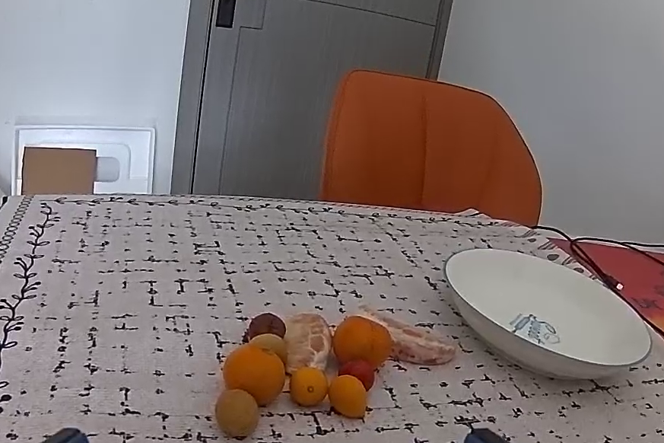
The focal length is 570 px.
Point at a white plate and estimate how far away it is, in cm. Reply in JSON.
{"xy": [535, 310], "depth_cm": 51.6}
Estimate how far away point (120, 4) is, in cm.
155.1
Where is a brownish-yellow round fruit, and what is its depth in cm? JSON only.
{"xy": [236, 414], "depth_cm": 31.8}
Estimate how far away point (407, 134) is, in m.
0.98
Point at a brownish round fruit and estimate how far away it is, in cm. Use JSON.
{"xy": [265, 324], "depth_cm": 40.1}
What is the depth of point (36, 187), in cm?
169.8
